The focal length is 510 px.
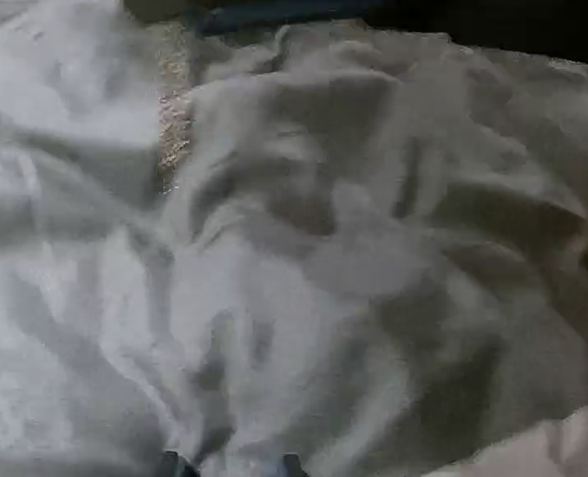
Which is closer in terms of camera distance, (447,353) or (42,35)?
(447,353)

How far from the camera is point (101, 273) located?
13.6 centimetres

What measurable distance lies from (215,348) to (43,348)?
0.045m

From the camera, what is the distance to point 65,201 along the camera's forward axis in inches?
5.65

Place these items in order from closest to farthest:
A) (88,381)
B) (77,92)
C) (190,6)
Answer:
(190,6) → (88,381) → (77,92)

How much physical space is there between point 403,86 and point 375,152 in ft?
0.170

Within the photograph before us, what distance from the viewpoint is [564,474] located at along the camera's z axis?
124mm

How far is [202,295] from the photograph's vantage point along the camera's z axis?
0.450 feet

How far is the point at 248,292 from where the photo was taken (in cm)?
13.9

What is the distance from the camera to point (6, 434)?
94 millimetres

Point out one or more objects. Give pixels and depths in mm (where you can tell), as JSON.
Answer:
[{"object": "chain", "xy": [174, 113]}, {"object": "grey duvet", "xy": [9, 268], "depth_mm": 128}]

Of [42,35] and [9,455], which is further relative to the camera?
[42,35]

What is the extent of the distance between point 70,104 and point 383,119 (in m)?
0.127

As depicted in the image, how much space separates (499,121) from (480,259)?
86 millimetres

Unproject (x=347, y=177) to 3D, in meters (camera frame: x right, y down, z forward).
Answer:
(0.019, -0.022, 0.176)

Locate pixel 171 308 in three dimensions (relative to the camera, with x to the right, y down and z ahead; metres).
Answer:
(-0.033, 0.019, 0.133)

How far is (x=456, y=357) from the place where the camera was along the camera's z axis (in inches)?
5.45

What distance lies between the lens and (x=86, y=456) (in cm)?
9.7
